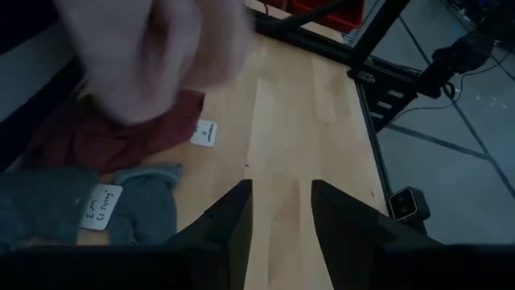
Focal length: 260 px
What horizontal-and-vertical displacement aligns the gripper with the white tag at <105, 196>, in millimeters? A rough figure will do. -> 180 mm left and 92 mm down
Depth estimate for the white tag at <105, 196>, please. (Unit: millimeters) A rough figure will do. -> 284 mm
